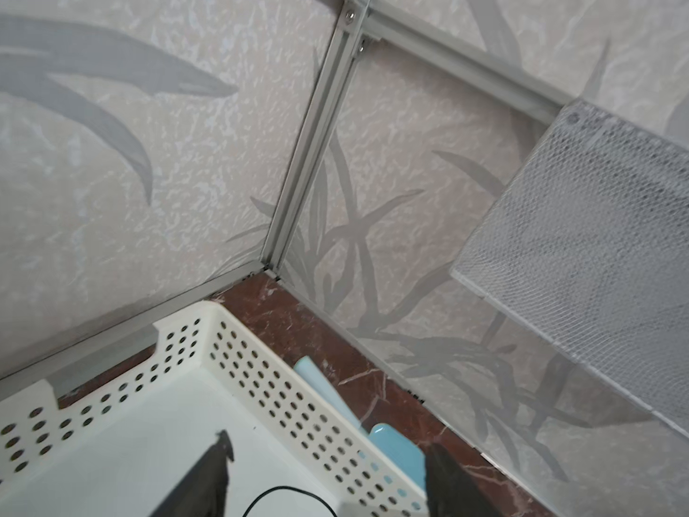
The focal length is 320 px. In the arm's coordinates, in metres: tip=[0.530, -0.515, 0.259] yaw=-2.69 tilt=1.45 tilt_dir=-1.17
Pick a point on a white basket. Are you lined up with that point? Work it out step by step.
White basket: at (41, 483)
Spot straight below the gripper: below the picture
Gap right in the picture ≈ -0.139 m
Gap up in the picture ≈ 0.070 m
Picture right, in the arm's axes = (cos(yaw), sin(yaw)) = (cos(-2.69), sin(-2.69)) = (-0.900, -0.436)
Picture up, in the arm's axes = (-sin(yaw), cos(yaw)) = (0.436, -0.900)
Move = gap right * picture right + gap up * picture up = -0.139 * (-0.900, -0.436) + 0.070 * (0.436, -0.900) = (0.156, -0.002) m
Goal = tip + move = (0.530, -0.515) + (0.156, -0.002) = (0.686, -0.517) m
Length of the move = sqrt(0.156^2 + (-0.002)^2) = 0.156 m
Lined up (within 0.02 m)? 0.156 >= 0.02, so no
